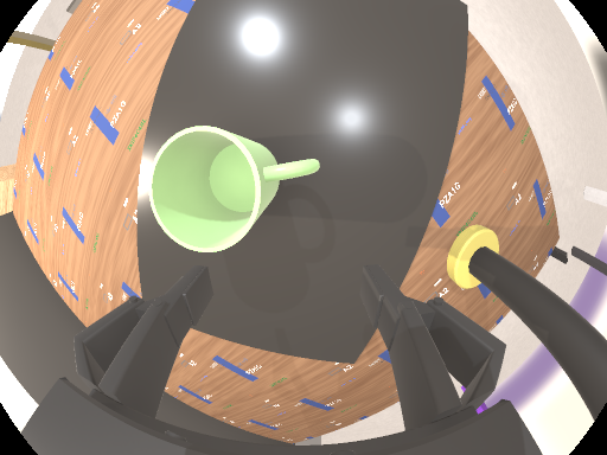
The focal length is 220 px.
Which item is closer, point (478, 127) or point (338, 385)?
point (478, 127)

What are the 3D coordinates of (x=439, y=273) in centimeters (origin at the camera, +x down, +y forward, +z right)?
(6.2, 25.3, 18.5)

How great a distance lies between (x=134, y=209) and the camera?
0.224m

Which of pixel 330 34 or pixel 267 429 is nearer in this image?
pixel 330 34

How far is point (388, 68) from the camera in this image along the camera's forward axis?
0.177 m

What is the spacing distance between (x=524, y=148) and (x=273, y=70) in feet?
1.234

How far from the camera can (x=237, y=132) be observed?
0.200 meters

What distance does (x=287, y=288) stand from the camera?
0.829ft

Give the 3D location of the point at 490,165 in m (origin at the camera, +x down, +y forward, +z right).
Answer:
(-0.083, 0.208, 0.250)

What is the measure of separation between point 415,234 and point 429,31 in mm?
260

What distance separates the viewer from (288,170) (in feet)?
0.415

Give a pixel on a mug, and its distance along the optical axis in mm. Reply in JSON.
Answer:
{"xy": [215, 186], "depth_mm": 212}

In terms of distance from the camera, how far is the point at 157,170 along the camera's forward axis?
0.115 metres

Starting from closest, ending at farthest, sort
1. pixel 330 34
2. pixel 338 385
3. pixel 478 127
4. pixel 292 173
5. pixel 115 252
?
pixel 292 173
pixel 330 34
pixel 478 127
pixel 115 252
pixel 338 385

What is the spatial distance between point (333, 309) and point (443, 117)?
27.1cm

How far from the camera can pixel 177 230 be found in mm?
131

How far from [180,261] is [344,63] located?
0.296m

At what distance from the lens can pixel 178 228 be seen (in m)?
0.134
